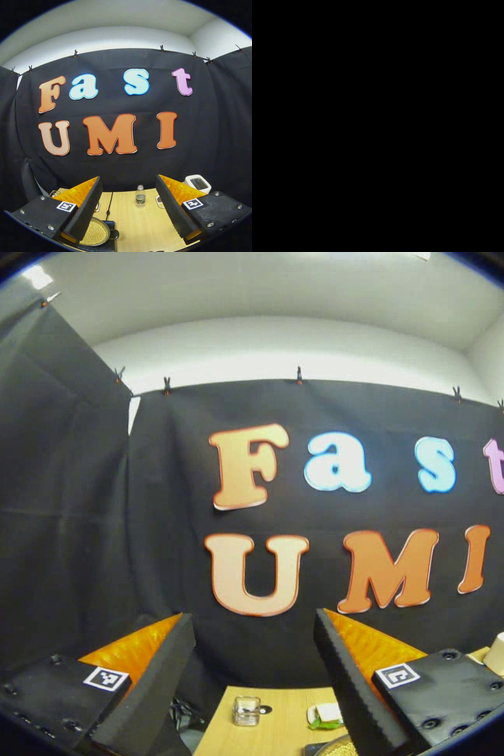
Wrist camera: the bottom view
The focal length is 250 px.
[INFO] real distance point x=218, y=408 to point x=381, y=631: 1.078 metres.
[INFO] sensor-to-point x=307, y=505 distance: 0.764 metres.
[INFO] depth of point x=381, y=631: 0.632 metres.
